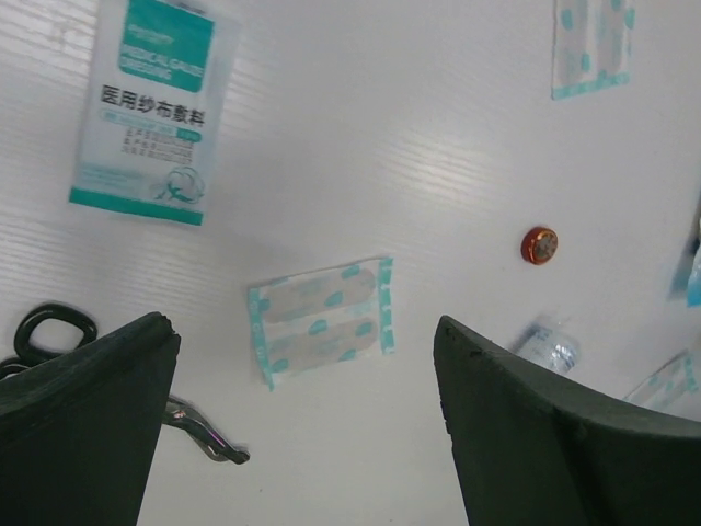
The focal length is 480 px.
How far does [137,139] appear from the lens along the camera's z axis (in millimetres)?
207

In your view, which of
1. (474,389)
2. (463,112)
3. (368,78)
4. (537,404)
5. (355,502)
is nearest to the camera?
(537,404)

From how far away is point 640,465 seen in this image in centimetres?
5.3

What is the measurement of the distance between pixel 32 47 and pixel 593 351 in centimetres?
42.6

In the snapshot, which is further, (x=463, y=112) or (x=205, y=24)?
(x=463, y=112)

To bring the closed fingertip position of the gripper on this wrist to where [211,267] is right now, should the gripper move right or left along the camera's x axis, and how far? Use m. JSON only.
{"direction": "left", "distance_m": 0.056}

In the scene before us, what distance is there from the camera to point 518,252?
331 millimetres

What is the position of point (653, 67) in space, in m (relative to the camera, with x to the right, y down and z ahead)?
(0.204, -0.132, 0.334)

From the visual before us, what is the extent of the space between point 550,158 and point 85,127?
0.893 feet

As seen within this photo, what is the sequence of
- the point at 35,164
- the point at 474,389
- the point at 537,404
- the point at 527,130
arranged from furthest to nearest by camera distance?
1. the point at 527,130
2. the point at 35,164
3. the point at 474,389
4. the point at 537,404

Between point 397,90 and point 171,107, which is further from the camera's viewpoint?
point 397,90

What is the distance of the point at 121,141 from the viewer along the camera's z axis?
0.669 ft

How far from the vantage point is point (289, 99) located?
232 millimetres

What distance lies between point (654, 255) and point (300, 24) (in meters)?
0.338

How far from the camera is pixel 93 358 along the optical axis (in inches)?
3.88

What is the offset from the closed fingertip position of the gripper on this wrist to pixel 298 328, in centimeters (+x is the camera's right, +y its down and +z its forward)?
(-1.5, 1.9, 12.5)

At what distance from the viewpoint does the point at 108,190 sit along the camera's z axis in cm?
20.8

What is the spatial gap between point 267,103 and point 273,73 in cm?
1.4

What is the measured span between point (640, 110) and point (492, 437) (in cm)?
32.8

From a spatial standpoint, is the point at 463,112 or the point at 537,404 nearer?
the point at 537,404

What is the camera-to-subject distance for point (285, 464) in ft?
0.982

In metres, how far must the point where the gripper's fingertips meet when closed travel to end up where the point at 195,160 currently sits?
0.114

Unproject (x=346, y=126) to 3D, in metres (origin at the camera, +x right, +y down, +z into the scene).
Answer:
(-0.003, -0.071, 0.250)

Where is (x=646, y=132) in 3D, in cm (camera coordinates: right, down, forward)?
(20.9, -9.3, 35.1)

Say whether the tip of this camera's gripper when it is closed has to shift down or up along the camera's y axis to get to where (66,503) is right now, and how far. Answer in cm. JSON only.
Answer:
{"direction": "down", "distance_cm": 2.6}

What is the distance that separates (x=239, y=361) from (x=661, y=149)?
33.6 cm

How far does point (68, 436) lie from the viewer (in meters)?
0.082
